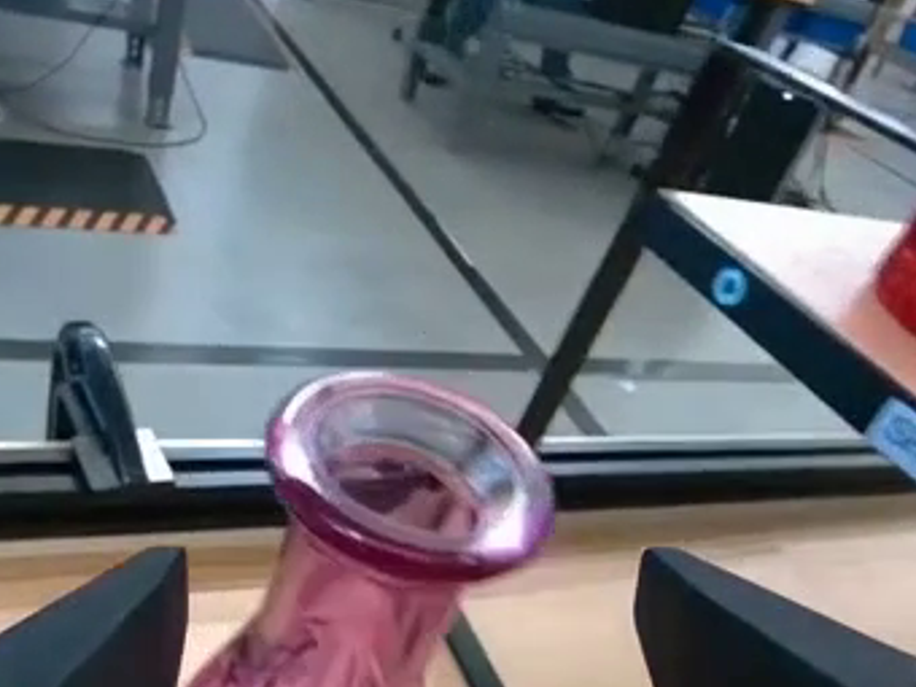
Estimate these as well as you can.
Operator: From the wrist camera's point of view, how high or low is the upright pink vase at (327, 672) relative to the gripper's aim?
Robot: About 0.7 centimeters down.
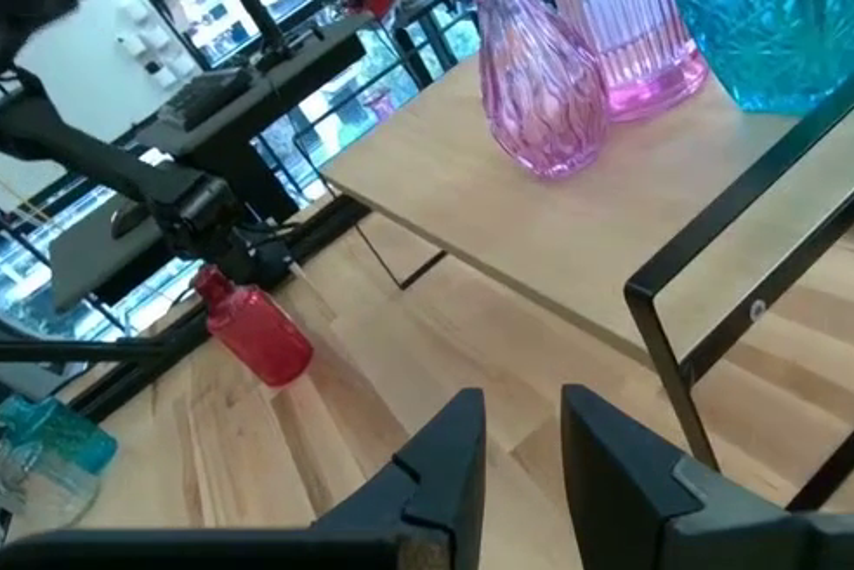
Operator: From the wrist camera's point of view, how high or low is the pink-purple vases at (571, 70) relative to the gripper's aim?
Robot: About 6.9 centimeters up.
